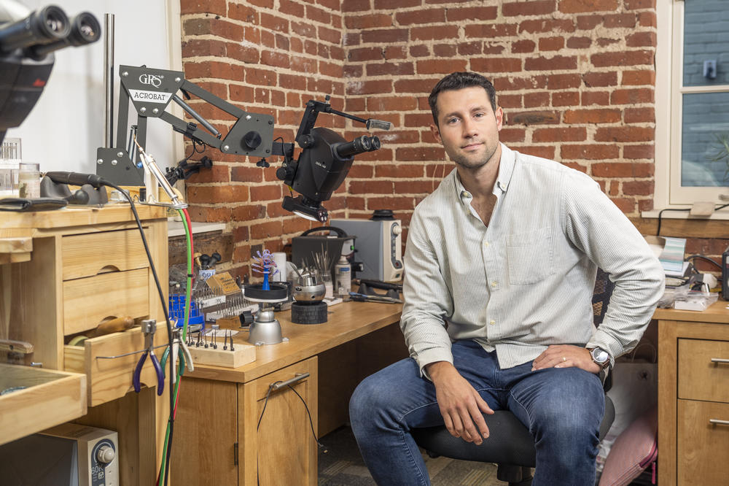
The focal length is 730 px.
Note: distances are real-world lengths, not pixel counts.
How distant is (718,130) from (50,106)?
8.51ft

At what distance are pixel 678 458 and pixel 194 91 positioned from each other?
2.06 metres

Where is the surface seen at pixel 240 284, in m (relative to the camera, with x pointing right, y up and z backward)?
(-0.45, -0.15, -2.67)

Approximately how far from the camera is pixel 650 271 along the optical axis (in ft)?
6.72

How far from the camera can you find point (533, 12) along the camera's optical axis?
3209 mm

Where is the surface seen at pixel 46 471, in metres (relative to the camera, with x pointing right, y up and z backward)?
(-0.71, -0.51, -1.64)

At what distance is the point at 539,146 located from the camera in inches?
128

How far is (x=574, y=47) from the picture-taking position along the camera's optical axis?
316 centimetres

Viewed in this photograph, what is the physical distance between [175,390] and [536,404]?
0.89 meters

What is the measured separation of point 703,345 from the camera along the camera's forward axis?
2529 millimetres

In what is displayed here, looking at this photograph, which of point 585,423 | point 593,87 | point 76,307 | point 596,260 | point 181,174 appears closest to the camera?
point 76,307

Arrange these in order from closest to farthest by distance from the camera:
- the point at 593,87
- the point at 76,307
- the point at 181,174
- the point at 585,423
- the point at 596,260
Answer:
the point at 76,307, the point at 585,423, the point at 596,260, the point at 181,174, the point at 593,87

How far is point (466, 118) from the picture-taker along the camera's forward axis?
2.19 m

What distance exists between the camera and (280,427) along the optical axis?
2016 millimetres

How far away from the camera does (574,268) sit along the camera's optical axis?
216 cm

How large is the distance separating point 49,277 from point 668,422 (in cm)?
214

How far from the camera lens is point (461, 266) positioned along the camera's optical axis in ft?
7.23

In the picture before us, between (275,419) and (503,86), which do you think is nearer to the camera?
(275,419)

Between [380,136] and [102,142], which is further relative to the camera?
[380,136]

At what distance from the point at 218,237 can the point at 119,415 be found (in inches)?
46.1

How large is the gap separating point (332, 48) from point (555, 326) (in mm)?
1915

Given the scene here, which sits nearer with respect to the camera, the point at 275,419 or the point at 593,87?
the point at 275,419

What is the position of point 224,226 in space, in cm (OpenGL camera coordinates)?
(-53, 6, -278)
